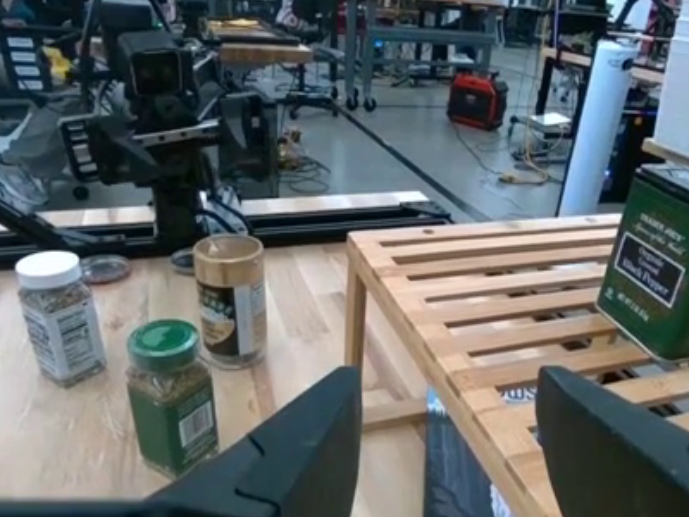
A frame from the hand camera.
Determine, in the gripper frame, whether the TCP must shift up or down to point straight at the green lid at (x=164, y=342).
In the tool frame, the vertical direction toward the green lid at (x=164, y=342) is down.
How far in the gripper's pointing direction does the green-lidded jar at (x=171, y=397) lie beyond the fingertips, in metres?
0.222 metres.
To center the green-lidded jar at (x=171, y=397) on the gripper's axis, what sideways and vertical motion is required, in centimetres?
The alignment correction needed for the green-lidded jar at (x=171, y=397) in the tool frame is 15.7 centimetres to the left and 13.2 centimetres down.
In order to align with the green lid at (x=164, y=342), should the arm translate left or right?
Left.
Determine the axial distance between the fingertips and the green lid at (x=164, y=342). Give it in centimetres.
Roughly 23.3 centimetres.
